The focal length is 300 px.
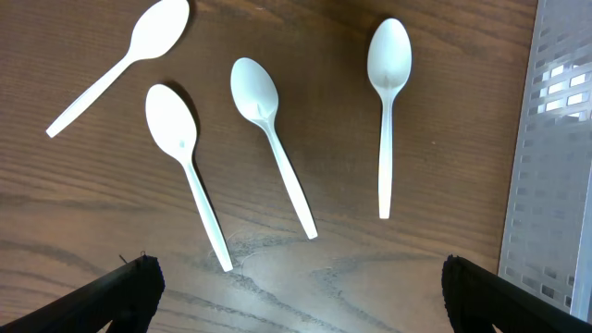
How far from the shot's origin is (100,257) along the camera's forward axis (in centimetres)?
26.2

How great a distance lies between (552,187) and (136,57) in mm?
349

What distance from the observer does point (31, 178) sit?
0.263 metres

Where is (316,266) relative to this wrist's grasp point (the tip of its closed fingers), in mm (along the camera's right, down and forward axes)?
(17, 54, 168)

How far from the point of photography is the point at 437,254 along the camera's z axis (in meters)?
0.264

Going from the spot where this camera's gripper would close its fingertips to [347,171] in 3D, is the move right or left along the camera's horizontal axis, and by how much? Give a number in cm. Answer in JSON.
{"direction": "right", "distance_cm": 4.4}

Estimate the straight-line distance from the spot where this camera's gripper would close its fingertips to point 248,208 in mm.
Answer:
174

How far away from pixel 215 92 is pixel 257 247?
14.1 cm

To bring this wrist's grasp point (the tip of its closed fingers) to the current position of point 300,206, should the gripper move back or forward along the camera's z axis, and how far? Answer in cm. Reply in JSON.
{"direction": "forward", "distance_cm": 16.7}

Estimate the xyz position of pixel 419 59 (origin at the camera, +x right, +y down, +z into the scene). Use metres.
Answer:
(0.107, -0.095, 0.265)

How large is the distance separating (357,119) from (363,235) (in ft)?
0.333

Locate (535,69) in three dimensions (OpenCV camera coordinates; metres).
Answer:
(0.203, -0.084, 0.255)

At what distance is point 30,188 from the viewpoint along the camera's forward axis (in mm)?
263

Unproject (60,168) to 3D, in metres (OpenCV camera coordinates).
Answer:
(-0.210, 0.001, 0.263)

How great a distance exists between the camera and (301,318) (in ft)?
0.863

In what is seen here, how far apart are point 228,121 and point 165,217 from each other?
0.101 meters

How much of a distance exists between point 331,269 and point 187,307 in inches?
5.17

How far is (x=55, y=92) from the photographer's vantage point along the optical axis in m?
0.264

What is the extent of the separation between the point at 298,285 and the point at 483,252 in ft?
0.545

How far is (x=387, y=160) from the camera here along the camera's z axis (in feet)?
0.864

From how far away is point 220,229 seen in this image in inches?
10.36

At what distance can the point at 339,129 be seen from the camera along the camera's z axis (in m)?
0.264
